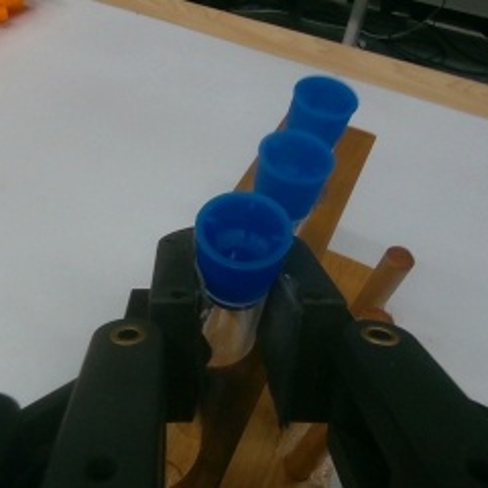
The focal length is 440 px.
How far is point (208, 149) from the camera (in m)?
0.29
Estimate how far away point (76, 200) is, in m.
0.26
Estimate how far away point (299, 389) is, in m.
0.08
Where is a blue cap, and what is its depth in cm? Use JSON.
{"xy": [242, 228], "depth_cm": 8.4}
